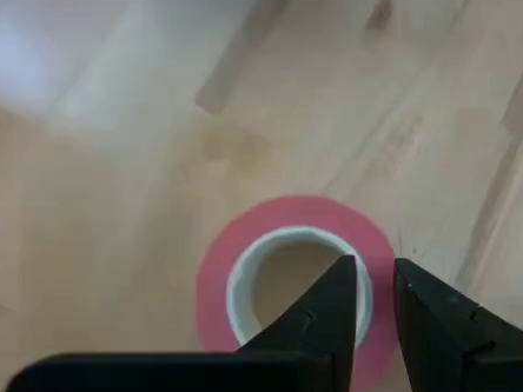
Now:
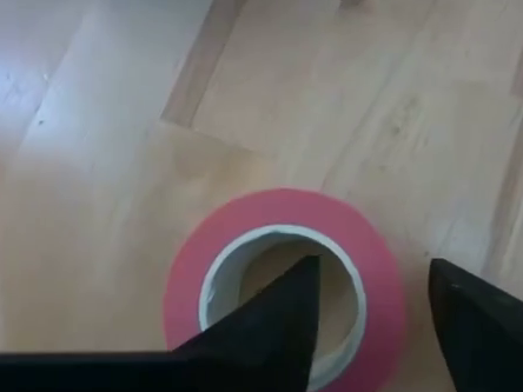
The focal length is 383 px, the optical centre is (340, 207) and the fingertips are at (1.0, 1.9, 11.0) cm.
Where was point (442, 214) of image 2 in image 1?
[430, 221]
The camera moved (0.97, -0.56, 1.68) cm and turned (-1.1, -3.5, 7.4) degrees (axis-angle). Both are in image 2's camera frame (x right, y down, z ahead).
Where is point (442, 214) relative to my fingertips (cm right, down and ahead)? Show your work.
In image 1: (430, 221)
Lens distortion: small
With the camera's turn undone = (430, 221) rotated by (1.1, 3.5, -7.4) degrees = (456, 200)
Shift in x = 456 - 442 = 14 px
Pixels from centre = 456 - 340 = 116 px
Depth = (focal length × move right - pixels from centre × move ahead) / shift = (383 × 0.97 - 116 × 1.68) / 14 = (371.51 - 194.88) / 14 = 176.63 / 14 = 12.6 cm
Right of the camera = (x - centre x) × depth / focal length = (442 - 340) × 12.6 / 383 = 3.4 cm
Down from the camera = (y - centre y) × depth / focal length = (214 - 207) × 12.6 / 383 = 0.2 cm
Offset = (right, down, depth) - fingertips = (3.4, 0.2, 12.6) - (1.0, 1.9, 11.0) = (2.4, -1.7, 1.6) cm
Between the fingers? no
